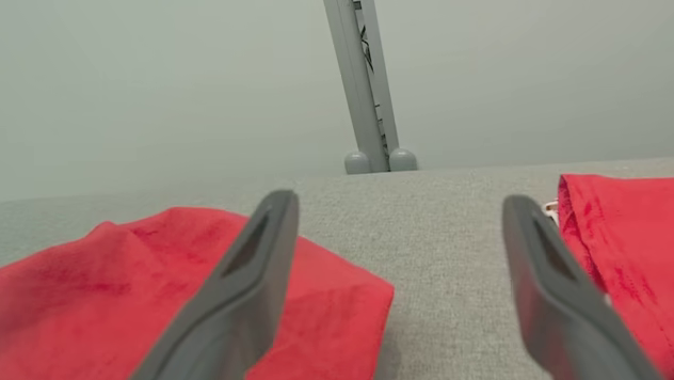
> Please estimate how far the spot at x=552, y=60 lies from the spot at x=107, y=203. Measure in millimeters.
About 546 millimeters.
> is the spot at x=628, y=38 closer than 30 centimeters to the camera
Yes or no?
No.
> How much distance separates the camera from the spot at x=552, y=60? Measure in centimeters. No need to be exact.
Its depth is about 65 centimeters.
